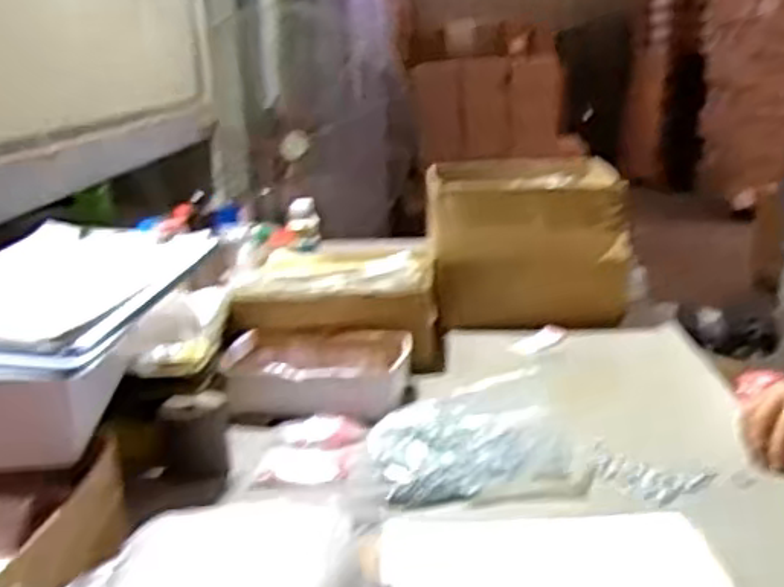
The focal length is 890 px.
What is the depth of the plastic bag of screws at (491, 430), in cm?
100.3
